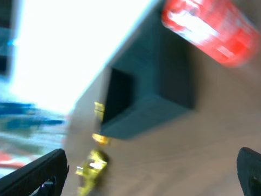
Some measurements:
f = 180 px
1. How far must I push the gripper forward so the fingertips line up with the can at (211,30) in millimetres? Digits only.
140
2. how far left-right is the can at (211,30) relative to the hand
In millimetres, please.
69 right
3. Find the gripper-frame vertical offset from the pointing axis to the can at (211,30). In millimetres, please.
57 up
